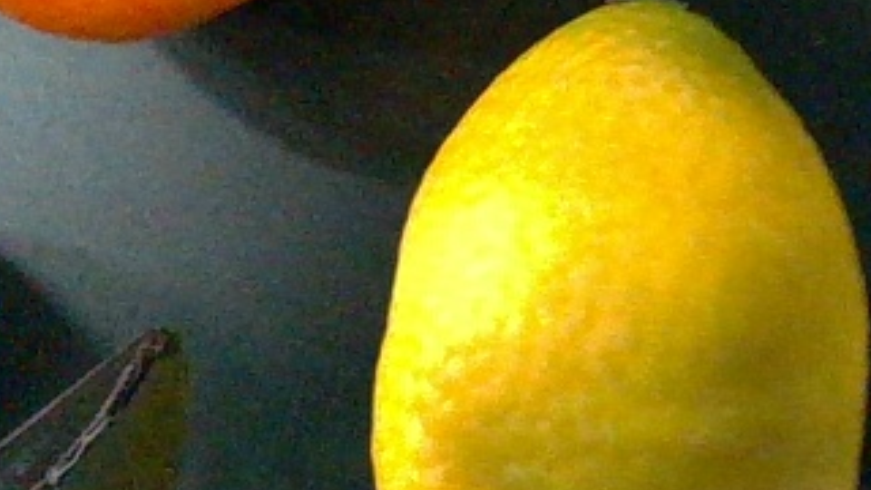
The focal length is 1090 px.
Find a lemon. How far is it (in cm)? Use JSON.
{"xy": [624, 355], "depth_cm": 9.9}
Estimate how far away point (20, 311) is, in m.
0.16
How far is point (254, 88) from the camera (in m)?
0.16
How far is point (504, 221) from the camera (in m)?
0.10
